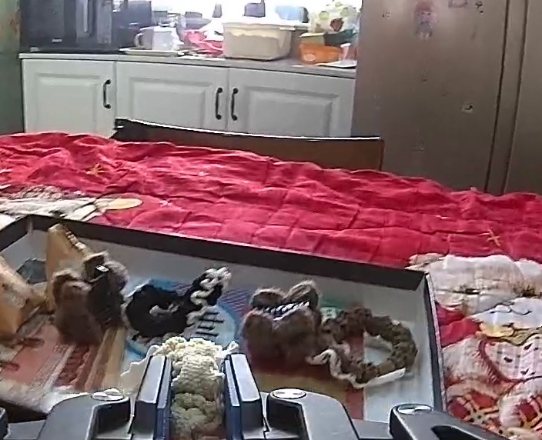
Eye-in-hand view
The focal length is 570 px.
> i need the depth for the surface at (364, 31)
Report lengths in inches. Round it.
58 inches
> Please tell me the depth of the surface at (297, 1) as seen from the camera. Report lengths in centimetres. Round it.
223 centimetres
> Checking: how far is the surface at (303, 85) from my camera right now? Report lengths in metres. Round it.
1.92 metres
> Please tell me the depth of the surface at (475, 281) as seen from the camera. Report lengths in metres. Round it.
0.47 metres
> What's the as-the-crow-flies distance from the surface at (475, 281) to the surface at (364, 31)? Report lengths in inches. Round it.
45 inches
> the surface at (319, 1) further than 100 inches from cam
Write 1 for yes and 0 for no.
0
